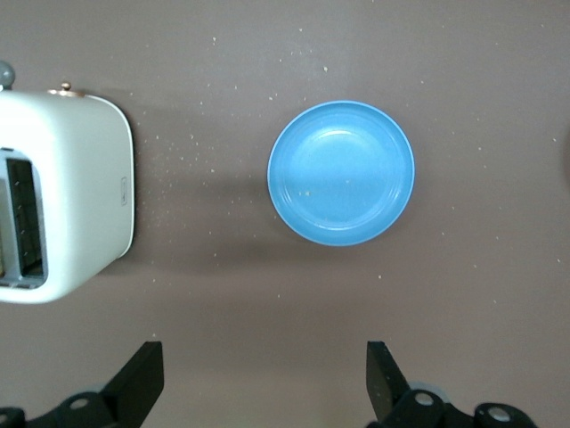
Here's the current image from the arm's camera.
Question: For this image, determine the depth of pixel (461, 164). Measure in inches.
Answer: Its depth is about 19.2 inches.

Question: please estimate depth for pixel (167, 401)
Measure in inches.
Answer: Roughly 24.1 inches from the viewpoint.

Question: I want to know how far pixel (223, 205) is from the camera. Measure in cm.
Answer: About 50.7 centimetres from the camera.

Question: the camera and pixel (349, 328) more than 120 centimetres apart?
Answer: no

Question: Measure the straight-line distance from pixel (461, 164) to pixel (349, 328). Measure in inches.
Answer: That's roughly 12.0 inches.

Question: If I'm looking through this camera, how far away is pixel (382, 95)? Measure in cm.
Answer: About 46.1 centimetres from the camera.

